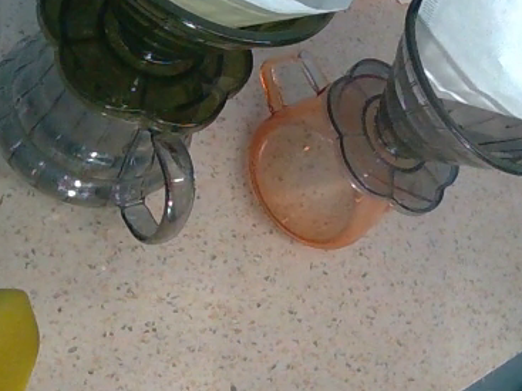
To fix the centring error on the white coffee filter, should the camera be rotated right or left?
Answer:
right
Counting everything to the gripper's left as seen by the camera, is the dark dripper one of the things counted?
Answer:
yes
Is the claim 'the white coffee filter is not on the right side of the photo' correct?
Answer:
no
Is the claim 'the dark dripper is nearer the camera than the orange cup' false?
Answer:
no
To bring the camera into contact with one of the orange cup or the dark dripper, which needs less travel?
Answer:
the dark dripper
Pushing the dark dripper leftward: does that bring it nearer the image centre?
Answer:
no
